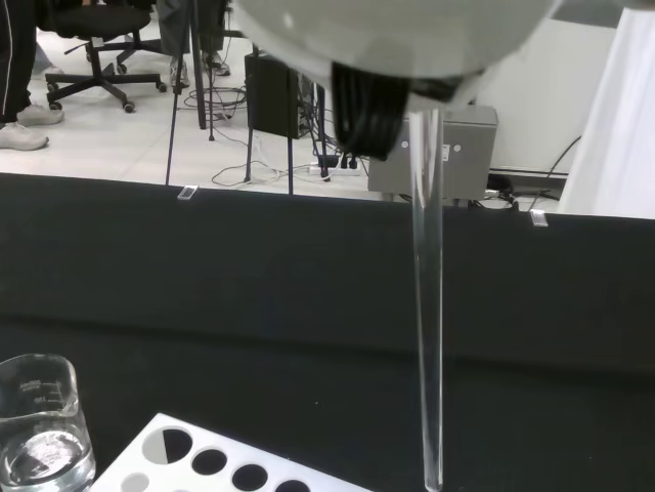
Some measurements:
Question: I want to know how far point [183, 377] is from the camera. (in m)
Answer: It's 0.578 metres away.

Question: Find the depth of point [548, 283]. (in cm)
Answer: The camera is 73.3 centimetres from point [548, 283].

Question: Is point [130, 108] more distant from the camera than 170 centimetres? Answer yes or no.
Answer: yes

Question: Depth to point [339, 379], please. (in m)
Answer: 0.582 metres from the camera.

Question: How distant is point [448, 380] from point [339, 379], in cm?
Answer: Somewhere around 10.2 centimetres.

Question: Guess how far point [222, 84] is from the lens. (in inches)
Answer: Approximately 150.4 inches.

